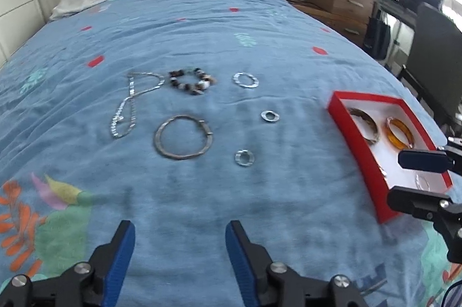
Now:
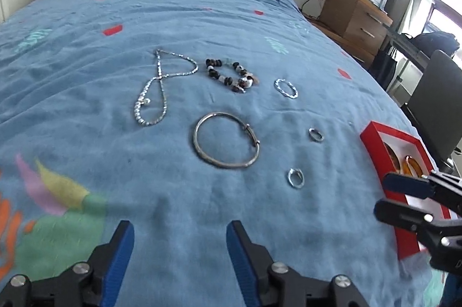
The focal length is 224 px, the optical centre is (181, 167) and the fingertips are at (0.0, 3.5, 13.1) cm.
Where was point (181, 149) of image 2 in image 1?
[145, 150]
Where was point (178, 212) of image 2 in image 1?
[141, 196]
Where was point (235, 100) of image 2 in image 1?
[193, 102]
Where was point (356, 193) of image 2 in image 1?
[314, 163]
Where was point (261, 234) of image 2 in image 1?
[207, 207]
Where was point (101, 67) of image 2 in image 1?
[86, 98]
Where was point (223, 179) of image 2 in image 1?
[178, 168]
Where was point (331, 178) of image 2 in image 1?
[284, 153]
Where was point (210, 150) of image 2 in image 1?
[169, 147]
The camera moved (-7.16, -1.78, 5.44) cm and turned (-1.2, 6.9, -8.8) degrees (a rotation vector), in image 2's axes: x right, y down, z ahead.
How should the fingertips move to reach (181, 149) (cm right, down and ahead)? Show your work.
In image 1: (145, 150)
Lens distortion: small
With the camera's turn undone = (145, 150) rotated by (1.2, -6.9, 8.8) degrees = (120, 137)
Parallax in x = 120 - 181 = -61 px
Pixels from centre = 120 - 181 = -61 px
Depth = (focal length × move right - pixels from centre × move ahead) / parallax = (224 × (-7.16) - (-61) × 5.44) / (-61) = (-1603.84 - (-331.84)) / (-61) = -1272 / (-61) = 20.9 cm
Right of the camera = (x - centre x) × depth / focal length = (181 - 181) × 20.9 / 224 = 0.0 cm
Down from the camera = (y - centre y) × depth / focal length = (149 - 167) × 20.9 / 224 = -1.7 cm
From the fingertips = (right, down, depth) - fingertips = (0.0, -1.7, 20.9) - (0.0, 3.5, 13.1) = (0.0, -5.2, 7.8) cm
Between the fingers? no
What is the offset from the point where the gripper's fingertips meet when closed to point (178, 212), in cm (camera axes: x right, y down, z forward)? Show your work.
In image 1: (141, 196)
Lens distortion: small
With the camera's turn undone = (141, 196) rotated by (1.2, -6.9, 8.8) degrees = (109, 183)
Parallax in x = 109 - 178 = -69 px
Pixels from centre = 109 - 181 = -72 px
Depth = (focal length × move right - pixels from centre × move ahead) / parallax = (224 × (-7.16) - (-72) × 5.44) / (-69) = (-1603.84 - (-391.68)) / (-69) = -1212.16 / (-69) = 17.6 cm
Right of the camera = (x - centre x) × depth / focal length = (178 - 181) × 17.6 / 224 = -0.2 cm
Down from the camera = (y - centre y) × depth / focal length = (212 - 167) × 17.6 / 224 = 3.5 cm
From the fingertips = (right, down, depth) - fingertips = (-0.2, 3.5, 17.6) - (0.0, 3.5, 13.1) = (-0.2, 0.0, 4.5) cm
Between the fingers? no
